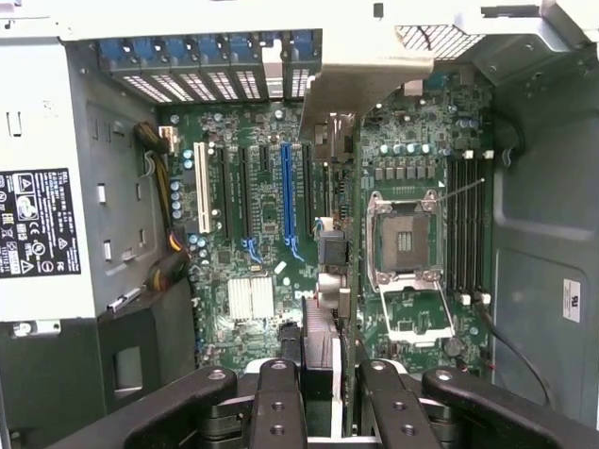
In terms of distance to the camera, between point (443, 295) and the thin dark silver-bracketed gpu seen at (321, 324) the larger belongs to point (443, 295).
The distance from the camera to point (110, 141) is 0.263 metres.
Between point (202, 388) and point (314, 195), the greater distance from the camera belongs to point (314, 195).
Point (592, 309) has a depth from the camera of 0.254 metres.
